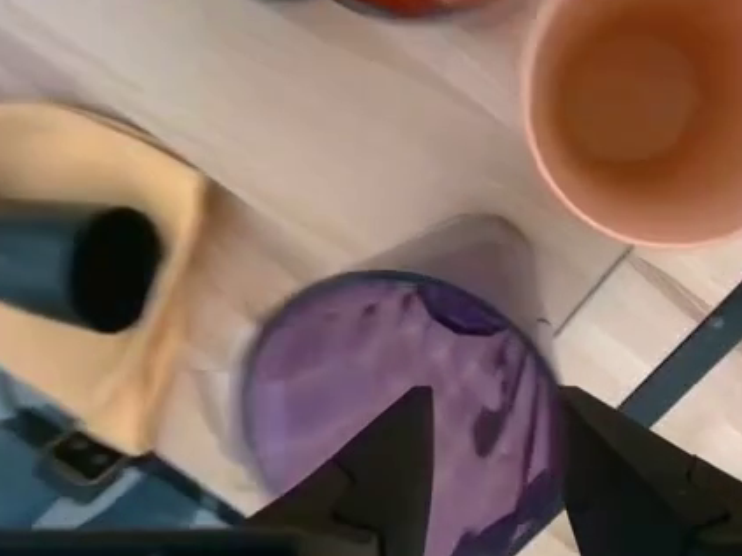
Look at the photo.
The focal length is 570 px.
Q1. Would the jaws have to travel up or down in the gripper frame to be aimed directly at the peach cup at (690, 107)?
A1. up

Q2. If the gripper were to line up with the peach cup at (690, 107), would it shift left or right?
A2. right

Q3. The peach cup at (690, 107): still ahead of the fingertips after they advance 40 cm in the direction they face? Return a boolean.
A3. false

